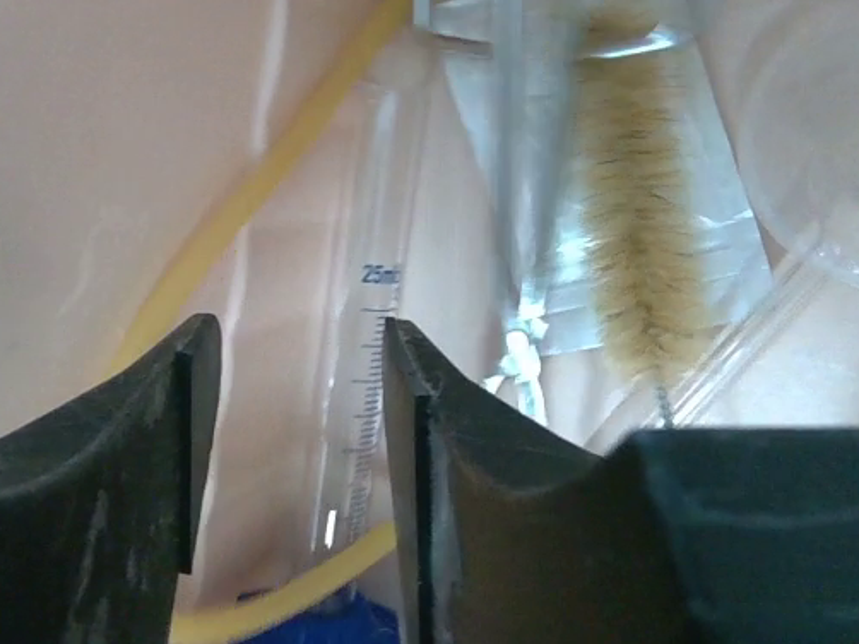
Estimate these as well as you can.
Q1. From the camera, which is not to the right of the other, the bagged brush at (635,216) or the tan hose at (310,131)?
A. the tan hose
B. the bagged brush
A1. A.

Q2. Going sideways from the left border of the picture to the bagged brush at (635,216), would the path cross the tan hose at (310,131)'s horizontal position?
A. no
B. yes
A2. B.

